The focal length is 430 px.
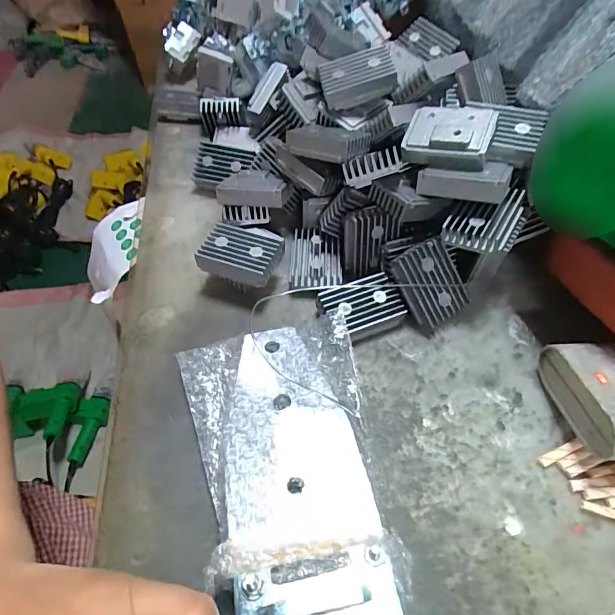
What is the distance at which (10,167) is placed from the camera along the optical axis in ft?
4.630

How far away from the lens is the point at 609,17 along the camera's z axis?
0.225 meters

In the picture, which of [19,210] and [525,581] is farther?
[19,210]

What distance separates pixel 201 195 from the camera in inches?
13.04

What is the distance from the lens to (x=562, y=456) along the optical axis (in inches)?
8.18

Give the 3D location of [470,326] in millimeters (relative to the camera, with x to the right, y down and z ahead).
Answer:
(99, 12, 259)

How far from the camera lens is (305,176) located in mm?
274

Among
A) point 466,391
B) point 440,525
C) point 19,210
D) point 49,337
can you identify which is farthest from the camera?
point 19,210

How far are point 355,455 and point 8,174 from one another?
1677 millimetres

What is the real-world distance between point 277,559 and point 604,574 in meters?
0.141

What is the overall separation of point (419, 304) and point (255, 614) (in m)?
0.170

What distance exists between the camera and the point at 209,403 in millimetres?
219

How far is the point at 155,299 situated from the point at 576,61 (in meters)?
0.276

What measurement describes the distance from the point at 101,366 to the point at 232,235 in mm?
1114

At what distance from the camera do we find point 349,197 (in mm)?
258

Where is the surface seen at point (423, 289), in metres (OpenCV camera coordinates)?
(0.066, -0.010, 0.242)

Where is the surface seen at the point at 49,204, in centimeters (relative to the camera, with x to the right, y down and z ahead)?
(-86.9, -34.7, 144.0)

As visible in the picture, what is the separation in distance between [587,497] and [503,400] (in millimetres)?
55

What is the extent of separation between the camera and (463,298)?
0.251 m

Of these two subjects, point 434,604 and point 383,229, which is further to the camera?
point 383,229

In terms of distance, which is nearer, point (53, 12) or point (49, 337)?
point (49, 337)

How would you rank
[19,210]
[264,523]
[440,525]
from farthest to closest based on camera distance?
[19,210] → [440,525] → [264,523]

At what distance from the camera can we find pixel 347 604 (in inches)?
5.81
